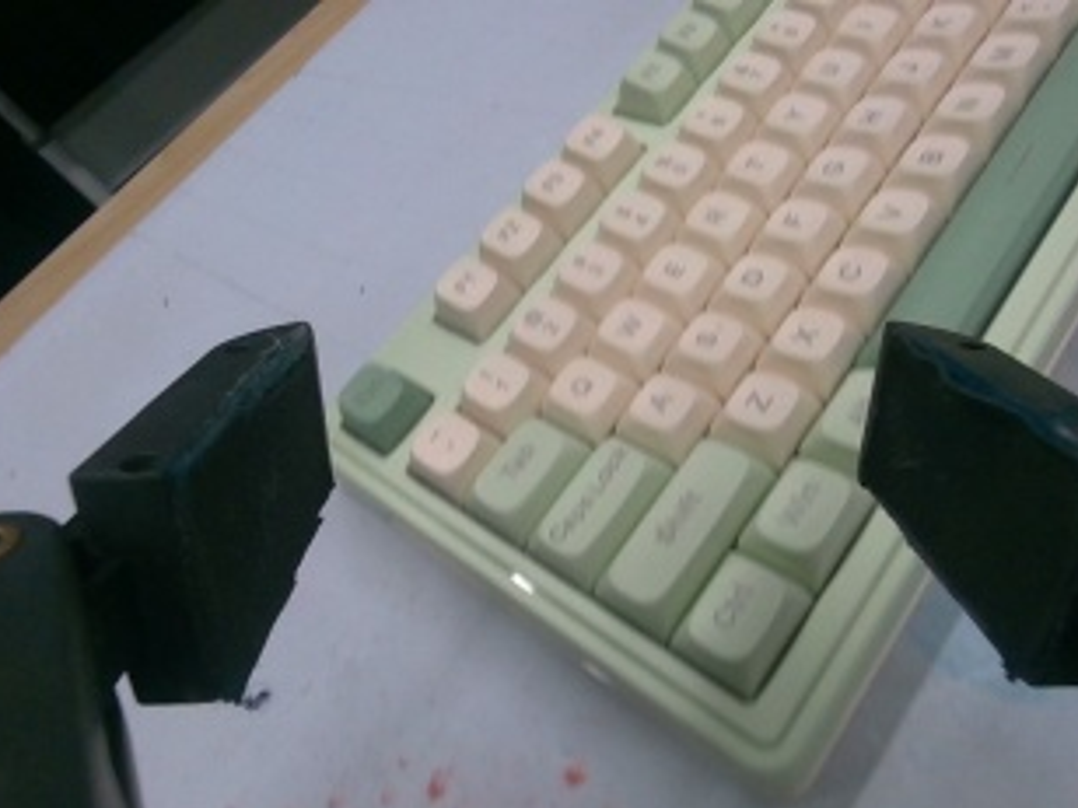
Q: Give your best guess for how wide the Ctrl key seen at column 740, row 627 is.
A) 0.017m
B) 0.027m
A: A)
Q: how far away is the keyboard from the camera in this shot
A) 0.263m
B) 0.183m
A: B)
